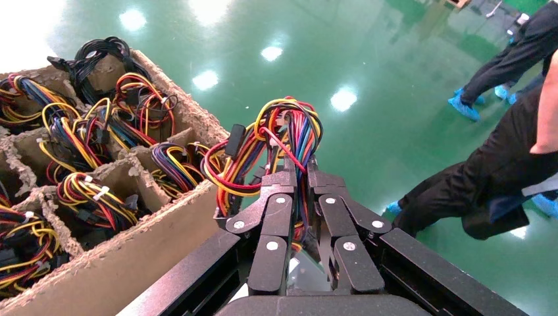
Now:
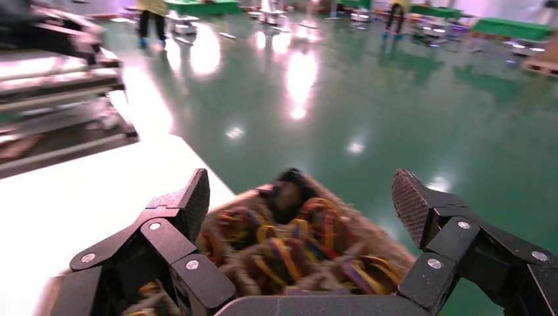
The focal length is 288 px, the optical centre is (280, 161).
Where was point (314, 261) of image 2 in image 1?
[123, 147]
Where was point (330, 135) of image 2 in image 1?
[237, 35]
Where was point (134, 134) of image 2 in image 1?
out of view
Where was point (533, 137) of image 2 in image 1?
[423, 61]
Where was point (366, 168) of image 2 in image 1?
[271, 74]
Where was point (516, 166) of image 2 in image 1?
[403, 86]
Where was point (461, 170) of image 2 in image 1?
[358, 85]
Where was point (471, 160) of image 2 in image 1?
[369, 76]
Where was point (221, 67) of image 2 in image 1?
out of view
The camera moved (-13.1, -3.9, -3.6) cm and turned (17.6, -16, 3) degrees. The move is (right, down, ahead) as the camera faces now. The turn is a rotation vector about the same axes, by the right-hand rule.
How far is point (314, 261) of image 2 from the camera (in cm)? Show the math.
In image 1: (123, 147)
Lens distortion: small
With the camera's turn undone = (123, 147) rotated by (-17.6, 16, -3) degrees = (214, 240)
Disparity in x = 214 − 314 = -100 px
Pixels from centre = 214 − 280 = -66 px
Depth = (focal length × move right − pixels from centre × move ahead) ÷ disparity = (288 × (-13.1) − (-66) × (-3.6)) ÷ (-100) = (-3772.8 − 237.6) ÷ (-100) = -4010.4 ÷ (-100) = 40.1 cm
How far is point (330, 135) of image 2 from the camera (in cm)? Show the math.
In image 1: (237, 35)
Lens distortion: small
With the camera's turn undone = (237, 35) rotated by (-17.6, 16, -3) degrees = (315, 131)
Disparity in x = 315 − 330 = -15 px
Pixels from centre = 315 − 280 = 35 px
Depth = (focal length × move right − pixels from centre × move ahead) ÷ disparity = (288 × (-13.1) − 35 × (-3.6)) ÷ (-15) = (-3772.8 − (-126)) ÷ (-15) = -3646.8 ÷ (-15) = 243.1 cm
